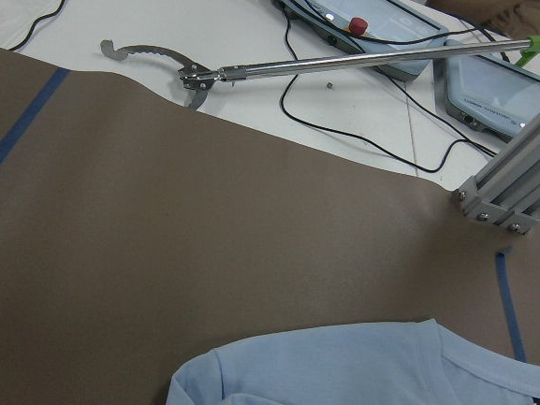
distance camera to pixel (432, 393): 284 mm
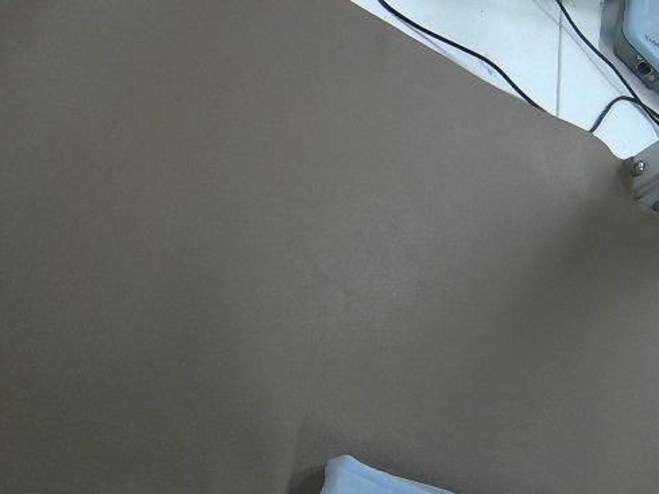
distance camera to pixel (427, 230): 289 mm
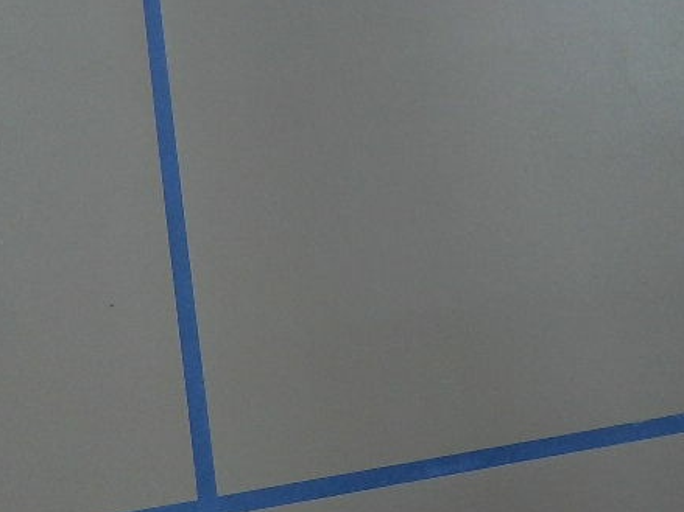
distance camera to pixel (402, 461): 388 mm
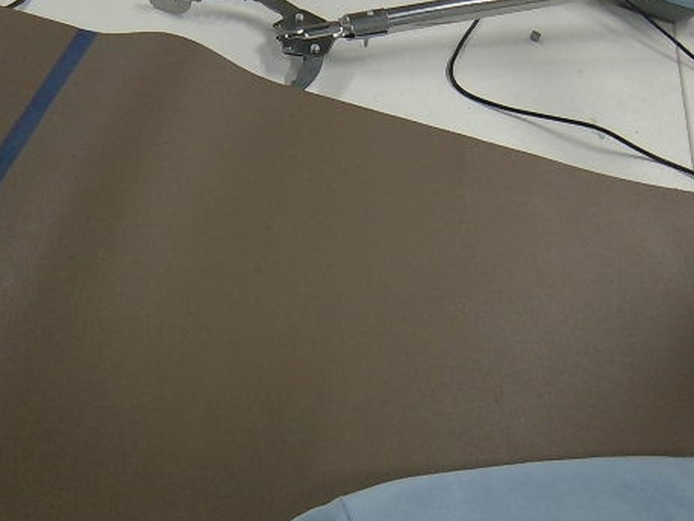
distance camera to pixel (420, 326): 295 mm
